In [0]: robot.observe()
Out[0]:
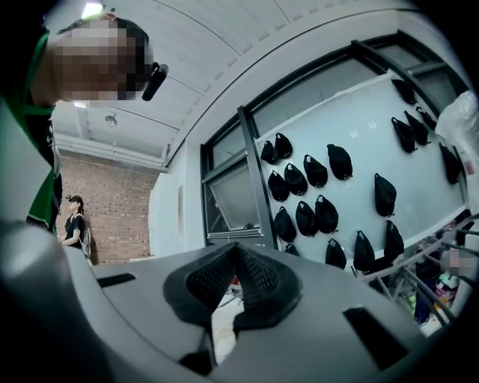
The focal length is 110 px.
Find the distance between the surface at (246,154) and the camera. About 1.12 m.
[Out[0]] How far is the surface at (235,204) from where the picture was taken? About 1.44 m.
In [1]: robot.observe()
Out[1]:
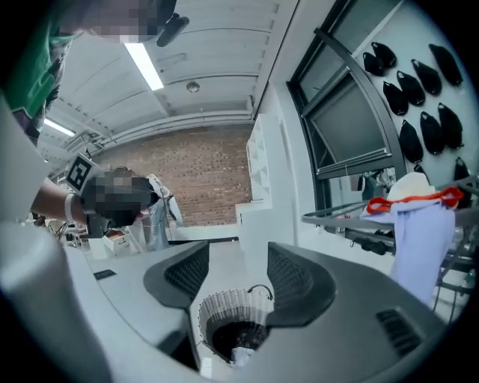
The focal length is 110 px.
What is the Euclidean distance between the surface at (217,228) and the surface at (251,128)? About 2.34 m.
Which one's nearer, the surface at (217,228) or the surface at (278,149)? The surface at (278,149).
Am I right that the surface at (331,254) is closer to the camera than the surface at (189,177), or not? Yes.
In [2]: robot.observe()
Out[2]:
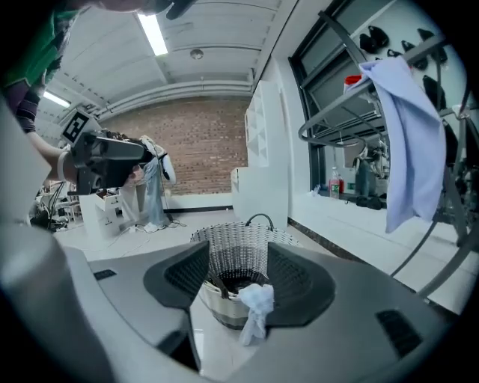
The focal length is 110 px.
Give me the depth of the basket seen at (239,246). About 0.55 m.
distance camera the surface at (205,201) About 2.28 m.
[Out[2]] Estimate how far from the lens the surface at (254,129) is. About 1.75 m.
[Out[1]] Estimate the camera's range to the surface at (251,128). About 2.45 m.
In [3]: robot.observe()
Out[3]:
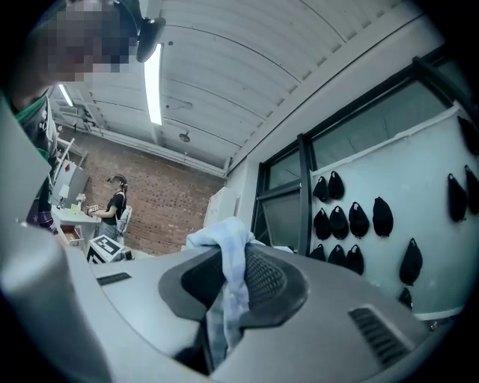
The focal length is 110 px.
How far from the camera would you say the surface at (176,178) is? About 2.51 m.
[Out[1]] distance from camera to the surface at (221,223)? About 2.26 m.
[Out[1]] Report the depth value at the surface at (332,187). About 1.22 m.
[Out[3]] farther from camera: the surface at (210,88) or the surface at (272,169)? The surface at (272,169).
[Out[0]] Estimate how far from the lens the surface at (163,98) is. About 1.20 m.
